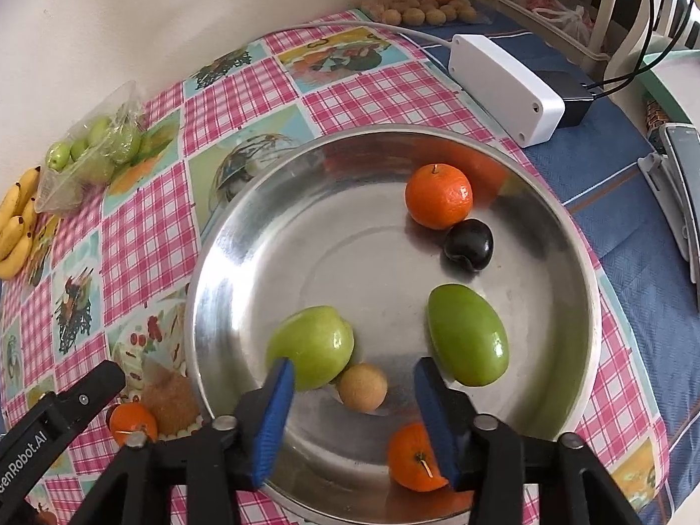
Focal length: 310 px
| the small tan fruit seen at (x=362, y=384) depth from viewpoint (mm) | 150 |
| the round metal plate seen at (x=324, y=228) distance to camera (mm) | 201 |
| gripper opening for the small tan fruit seen at (x=362, y=384) (mm) | 26 |
